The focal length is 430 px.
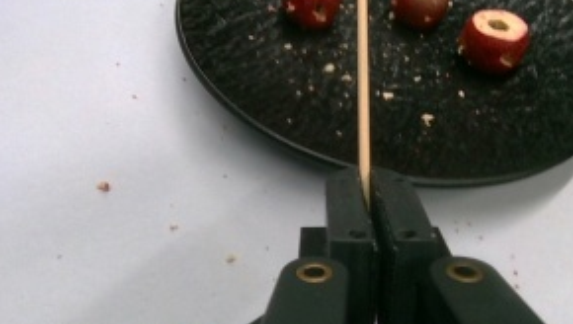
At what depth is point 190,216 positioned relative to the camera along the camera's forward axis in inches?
6.26

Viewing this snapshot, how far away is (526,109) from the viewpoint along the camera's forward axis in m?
0.18

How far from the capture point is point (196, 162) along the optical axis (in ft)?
0.57

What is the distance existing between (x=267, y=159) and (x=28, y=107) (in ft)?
0.34

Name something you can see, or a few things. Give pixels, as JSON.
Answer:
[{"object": "thin wooden skewer", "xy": [360, 62]}]

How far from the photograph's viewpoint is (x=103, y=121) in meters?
0.18

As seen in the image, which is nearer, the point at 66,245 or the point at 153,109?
the point at 66,245

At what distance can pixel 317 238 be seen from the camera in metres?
0.09

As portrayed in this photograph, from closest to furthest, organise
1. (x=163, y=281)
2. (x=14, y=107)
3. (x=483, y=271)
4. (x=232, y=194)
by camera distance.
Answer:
(x=483, y=271), (x=163, y=281), (x=232, y=194), (x=14, y=107)

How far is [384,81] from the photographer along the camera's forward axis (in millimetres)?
196

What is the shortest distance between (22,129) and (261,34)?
10.8 cm

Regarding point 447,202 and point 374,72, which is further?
point 374,72

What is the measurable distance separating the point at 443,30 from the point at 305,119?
0.356 feet

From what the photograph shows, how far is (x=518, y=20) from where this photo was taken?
0.20 metres

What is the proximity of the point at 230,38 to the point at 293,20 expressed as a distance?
0.04 meters

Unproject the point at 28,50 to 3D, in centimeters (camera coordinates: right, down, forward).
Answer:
(-11.9, -5.1, 20.9)

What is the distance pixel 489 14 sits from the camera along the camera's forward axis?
0.20m

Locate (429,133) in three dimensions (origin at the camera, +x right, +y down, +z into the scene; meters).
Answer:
(0.059, -0.012, 0.173)
